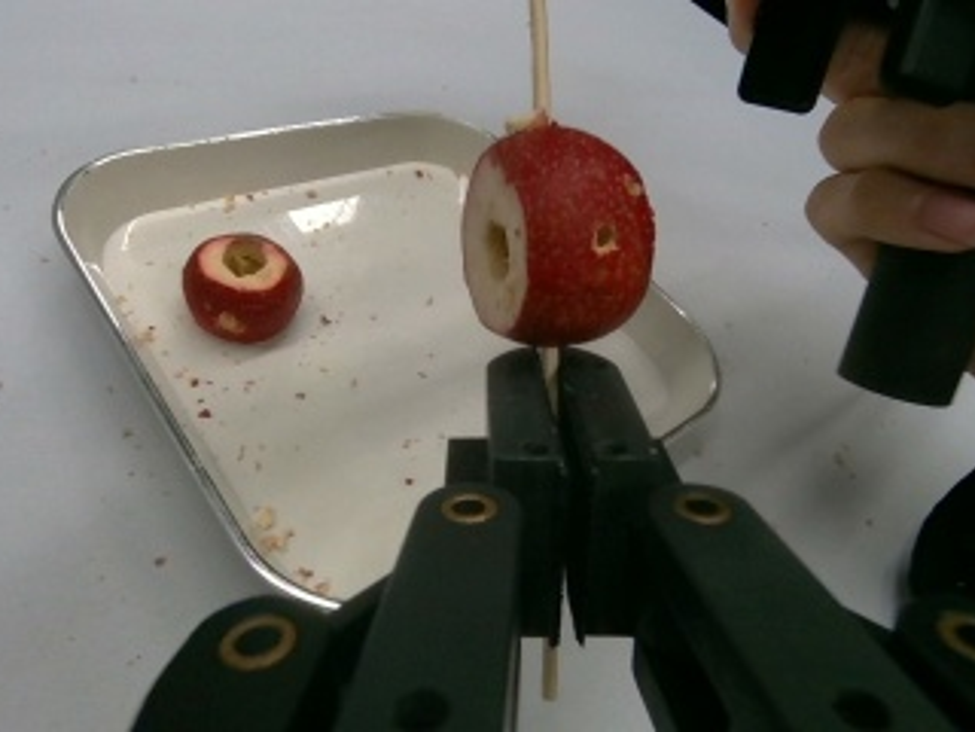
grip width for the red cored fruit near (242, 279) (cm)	3
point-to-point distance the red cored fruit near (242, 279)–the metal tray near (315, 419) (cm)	4
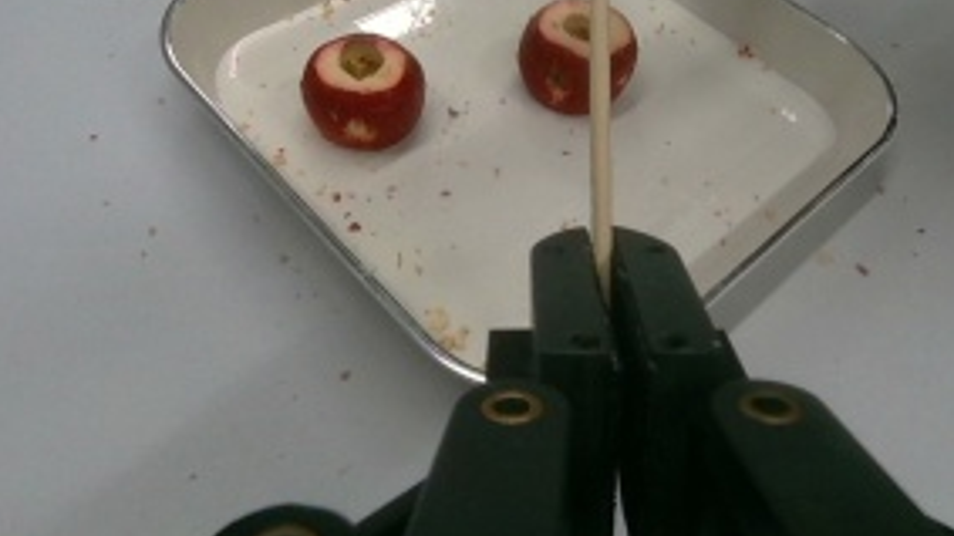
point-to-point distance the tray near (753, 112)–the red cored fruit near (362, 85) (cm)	11
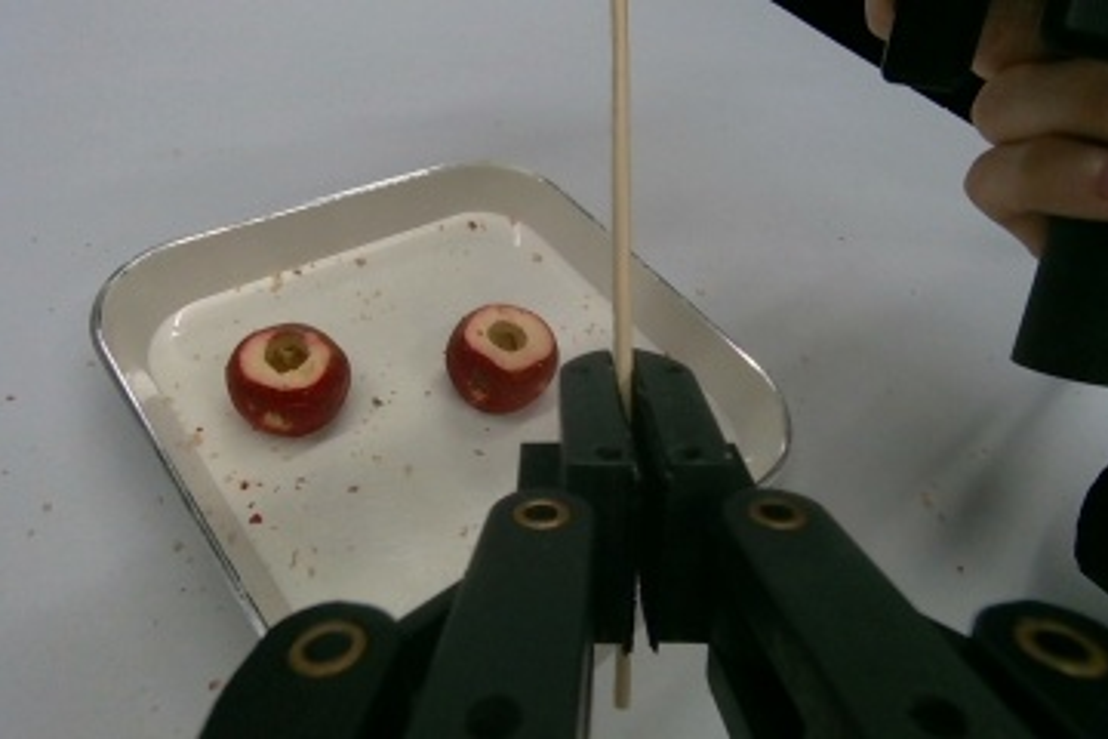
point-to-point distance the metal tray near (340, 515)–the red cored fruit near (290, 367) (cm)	4
